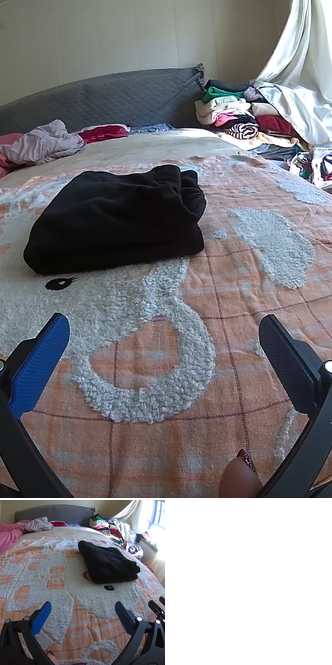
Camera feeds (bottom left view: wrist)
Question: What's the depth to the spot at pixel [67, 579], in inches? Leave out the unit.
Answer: 8.4

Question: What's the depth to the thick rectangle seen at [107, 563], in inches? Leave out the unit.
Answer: 8.2

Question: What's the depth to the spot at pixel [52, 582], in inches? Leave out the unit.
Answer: 7.8

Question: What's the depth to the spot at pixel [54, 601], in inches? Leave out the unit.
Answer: 6.1

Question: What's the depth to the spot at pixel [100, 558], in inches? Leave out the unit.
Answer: 8.8

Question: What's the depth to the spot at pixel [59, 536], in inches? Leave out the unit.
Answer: 22.1

